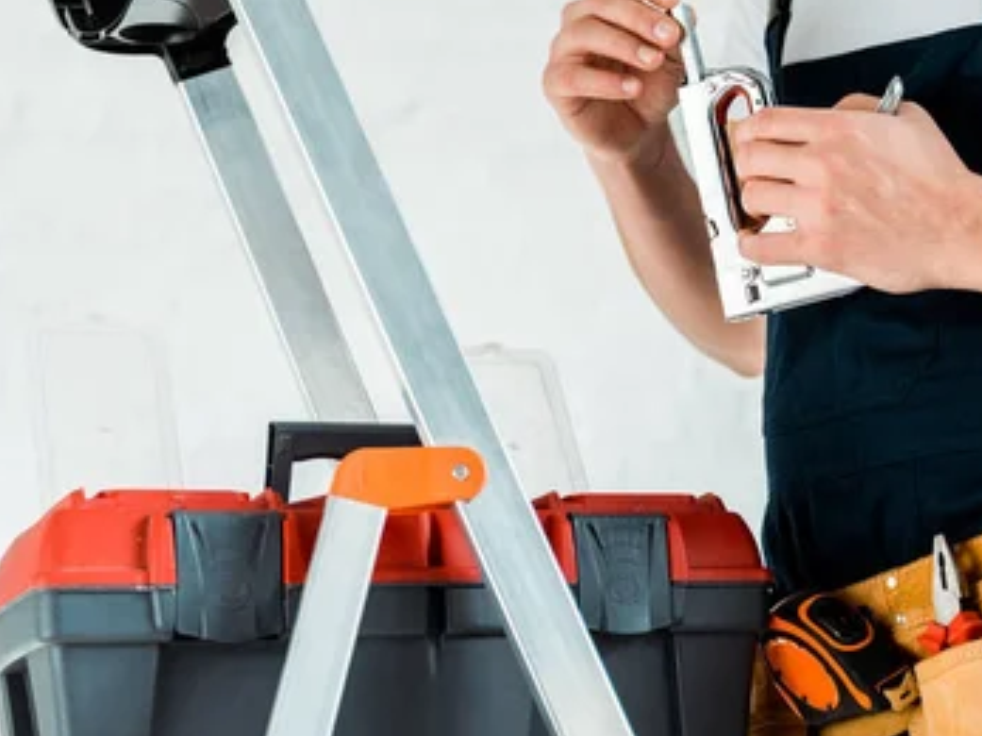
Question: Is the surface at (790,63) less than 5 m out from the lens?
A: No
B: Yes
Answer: B

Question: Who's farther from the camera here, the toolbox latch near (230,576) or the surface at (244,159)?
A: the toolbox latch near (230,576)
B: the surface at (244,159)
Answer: B

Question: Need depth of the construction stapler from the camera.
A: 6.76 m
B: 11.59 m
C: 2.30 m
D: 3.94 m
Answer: C

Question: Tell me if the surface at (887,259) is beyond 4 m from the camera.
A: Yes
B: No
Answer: B

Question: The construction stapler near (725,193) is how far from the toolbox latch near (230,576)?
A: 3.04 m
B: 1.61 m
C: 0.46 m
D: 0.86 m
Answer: C

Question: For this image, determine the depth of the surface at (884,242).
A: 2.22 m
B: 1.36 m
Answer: A

